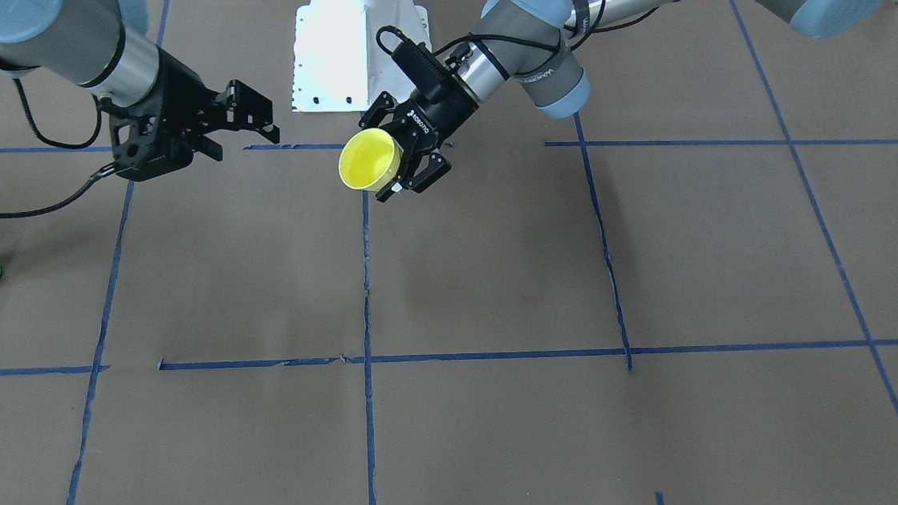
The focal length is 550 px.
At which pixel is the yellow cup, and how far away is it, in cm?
(366, 152), 76.3 cm
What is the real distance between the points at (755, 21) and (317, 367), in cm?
117.6
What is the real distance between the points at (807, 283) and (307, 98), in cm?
91.8
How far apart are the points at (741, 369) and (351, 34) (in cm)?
83.6
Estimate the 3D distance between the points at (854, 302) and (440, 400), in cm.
71.2
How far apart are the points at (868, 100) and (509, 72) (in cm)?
91.3
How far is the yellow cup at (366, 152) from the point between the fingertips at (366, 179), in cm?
4.0
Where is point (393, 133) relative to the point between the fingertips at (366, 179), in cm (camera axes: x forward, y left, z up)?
-2.3, -3.8, 5.6
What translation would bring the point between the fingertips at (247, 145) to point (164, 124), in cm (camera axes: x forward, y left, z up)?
-12.9, 5.1, -1.2
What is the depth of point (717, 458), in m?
0.795
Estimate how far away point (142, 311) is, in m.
0.851
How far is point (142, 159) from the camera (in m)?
0.542
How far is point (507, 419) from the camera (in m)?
0.807
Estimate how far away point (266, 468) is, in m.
0.764
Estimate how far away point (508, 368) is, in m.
0.841
